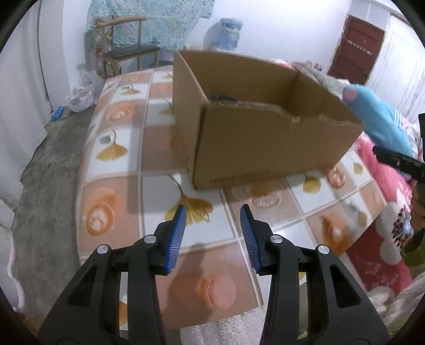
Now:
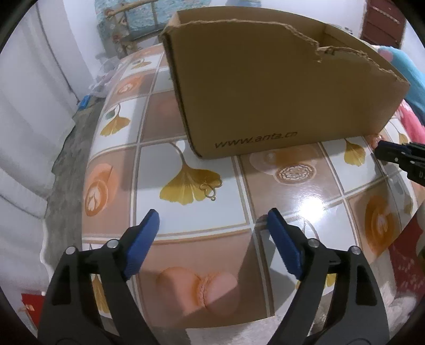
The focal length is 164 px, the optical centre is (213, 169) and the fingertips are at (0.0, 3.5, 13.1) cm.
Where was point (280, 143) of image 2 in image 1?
[255, 179]
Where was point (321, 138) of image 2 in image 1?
[286, 174]
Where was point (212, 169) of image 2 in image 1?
[204, 198]
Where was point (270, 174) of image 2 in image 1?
[247, 202]
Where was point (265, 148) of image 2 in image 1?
[243, 183]
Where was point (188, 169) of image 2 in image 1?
[186, 198]
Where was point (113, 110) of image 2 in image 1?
[107, 136]
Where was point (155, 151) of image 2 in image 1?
[155, 181]
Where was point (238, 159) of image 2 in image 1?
[224, 191]
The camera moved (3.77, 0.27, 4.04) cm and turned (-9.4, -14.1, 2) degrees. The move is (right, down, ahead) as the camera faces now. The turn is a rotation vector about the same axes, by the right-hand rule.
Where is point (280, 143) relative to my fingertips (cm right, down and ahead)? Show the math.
Same point in image 1: (255, 179)
Lens distortion: too large to triangulate
Depth ~ 14.2 cm
Right of the camera ~ 6.3 cm
Down from the camera ~ -2.4 cm
Offset = (right, down, depth) - fingertips = (6.3, -2.4, 14.2) - (0.0, 3.5, 13.1) = (6.3, -5.9, 1.1) cm
Would the fingertips close on that exact spot? no
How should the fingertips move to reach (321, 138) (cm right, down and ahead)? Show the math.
Same point in image 1: (286, 174)
Lens distortion: too large to triangulate
Depth ~ 14.6 cm
Right of the camera ~ 11.7 cm
Down from the camera ~ -3.3 cm
Offset = (right, down, depth) - fingertips = (11.7, -3.3, 14.6) - (0.0, 3.5, 13.1) = (11.7, -6.8, 1.5) cm
Would the fingertips close on that exact spot? no
